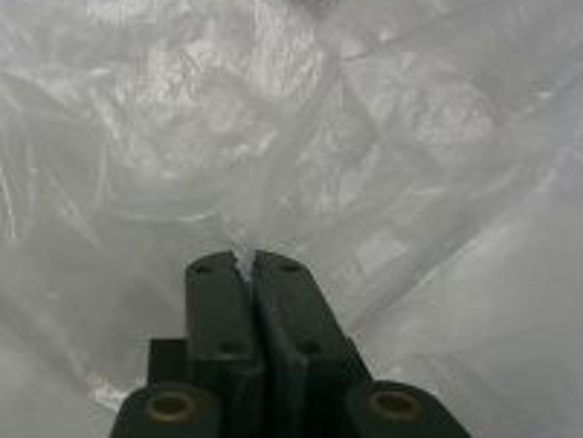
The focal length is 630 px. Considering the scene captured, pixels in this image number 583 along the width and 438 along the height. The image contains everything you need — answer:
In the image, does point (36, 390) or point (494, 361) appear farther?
point (494, 361)

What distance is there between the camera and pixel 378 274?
0.397 feet

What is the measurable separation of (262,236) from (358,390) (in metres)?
0.06

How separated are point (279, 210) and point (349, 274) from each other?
1.9 centimetres

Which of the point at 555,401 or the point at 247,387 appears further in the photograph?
the point at 555,401

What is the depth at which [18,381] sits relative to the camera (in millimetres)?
90

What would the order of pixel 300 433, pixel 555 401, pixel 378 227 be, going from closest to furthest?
pixel 300 433 → pixel 555 401 → pixel 378 227

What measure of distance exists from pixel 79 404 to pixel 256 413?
0.03 metres

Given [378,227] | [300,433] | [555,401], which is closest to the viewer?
[300,433]

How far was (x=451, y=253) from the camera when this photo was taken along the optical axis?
0.409ft

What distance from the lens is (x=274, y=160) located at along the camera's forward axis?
5.23 inches

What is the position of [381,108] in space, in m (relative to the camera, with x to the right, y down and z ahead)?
(0.018, -0.023, 0.141)

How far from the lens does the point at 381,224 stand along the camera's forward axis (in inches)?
4.98

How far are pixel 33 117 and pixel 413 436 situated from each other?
0.314 ft

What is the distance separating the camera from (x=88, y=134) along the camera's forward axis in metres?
0.12

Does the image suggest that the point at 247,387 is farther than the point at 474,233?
No

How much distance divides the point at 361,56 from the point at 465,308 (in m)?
0.06

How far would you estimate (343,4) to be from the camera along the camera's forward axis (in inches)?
6.15

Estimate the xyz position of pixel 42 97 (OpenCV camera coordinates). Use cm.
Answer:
(-5.1, -2.5, 12.5)

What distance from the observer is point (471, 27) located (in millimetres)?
156

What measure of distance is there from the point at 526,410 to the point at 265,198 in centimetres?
6.0

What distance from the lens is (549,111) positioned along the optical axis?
144 millimetres

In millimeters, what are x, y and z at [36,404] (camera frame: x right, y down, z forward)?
(-38, 28, 89)
